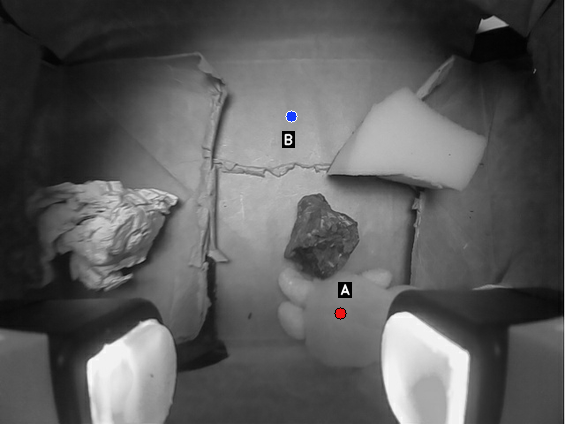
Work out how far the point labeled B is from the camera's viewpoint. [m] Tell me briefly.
Measured from the camera, the point labeled B is 0.156 m away.
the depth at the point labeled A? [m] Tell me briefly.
From the lens, the point labeled A is about 0.125 m away.
